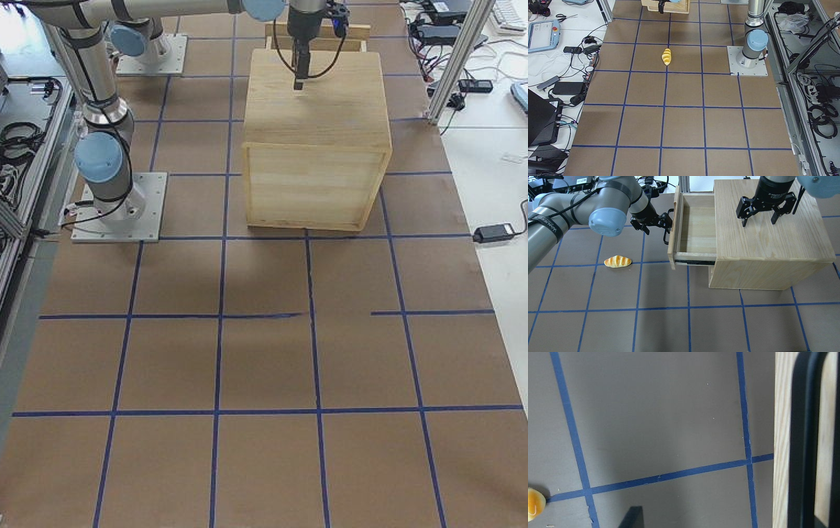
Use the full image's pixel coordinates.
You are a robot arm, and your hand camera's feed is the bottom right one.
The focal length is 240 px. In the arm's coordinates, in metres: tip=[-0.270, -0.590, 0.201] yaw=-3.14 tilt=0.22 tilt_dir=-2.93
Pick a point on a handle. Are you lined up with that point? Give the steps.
Handle: pixel (801, 463)
Going straight down, the gripper lands at: (679, 457)
Gap right in the picture ≈ 0.025 m
Gap up in the picture ≈ 0.041 m, after correcting for the viewing angle (in raw pixels, the point is below the landing spot)
Picture right, in the arm's axes = (cos(yaw), sin(yaw)) = (cos(-3.14), sin(-3.14)) = (-1.000, -0.002)
Picture up, in the arm's axes = (-sin(yaw), cos(yaw)) = (0.002, -1.000)
Move = gap right × picture right + gap up × picture up = 0.025 × (-1.000, -0.002) + 0.041 × (0.002, -1.000) = (-0.025, -0.041) m
Goal = tip + move = (-0.270, -0.590) + (-0.025, -0.041) = (-0.295, -0.631) m
Length of the move = √((-0.025)² + (-0.041)²) = 0.048 m
Lined up (within 0.02 m)? 0.048 ≥ 0.02, so no
